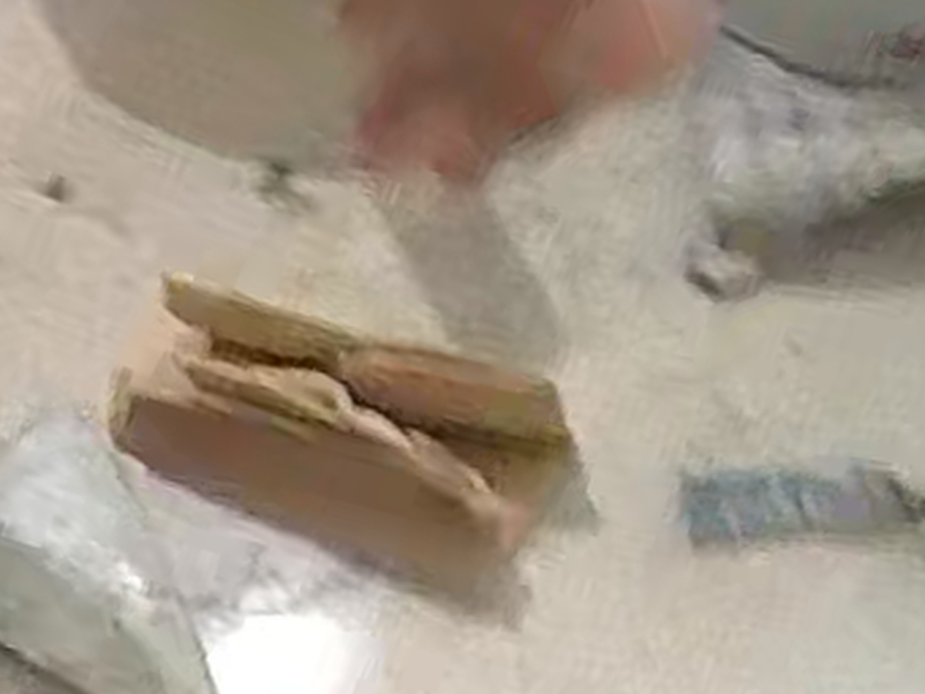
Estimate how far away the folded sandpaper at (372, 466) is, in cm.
48.4
